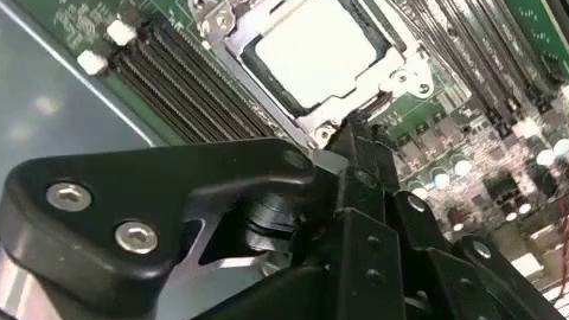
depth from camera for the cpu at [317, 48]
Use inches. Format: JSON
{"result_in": 8.1}

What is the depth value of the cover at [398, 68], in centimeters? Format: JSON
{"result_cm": 21.5}

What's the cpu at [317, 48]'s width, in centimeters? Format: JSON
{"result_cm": 4.3}

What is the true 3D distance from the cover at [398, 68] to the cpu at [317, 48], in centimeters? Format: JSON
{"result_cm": 3.9}

